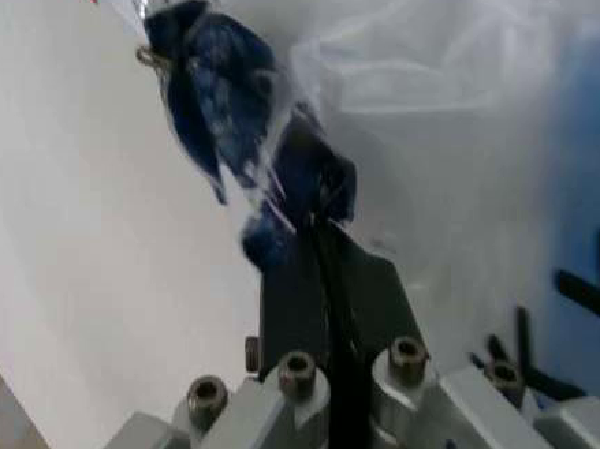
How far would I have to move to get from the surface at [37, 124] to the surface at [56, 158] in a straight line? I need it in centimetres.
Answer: about 2.1 centimetres
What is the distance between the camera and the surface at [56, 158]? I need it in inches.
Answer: about 10.9 inches
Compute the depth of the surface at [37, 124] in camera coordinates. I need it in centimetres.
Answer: about 27.7 centimetres
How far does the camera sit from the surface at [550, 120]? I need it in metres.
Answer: about 0.103 metres
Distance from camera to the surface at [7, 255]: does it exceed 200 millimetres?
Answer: yep
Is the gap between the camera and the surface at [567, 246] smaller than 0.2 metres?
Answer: yep
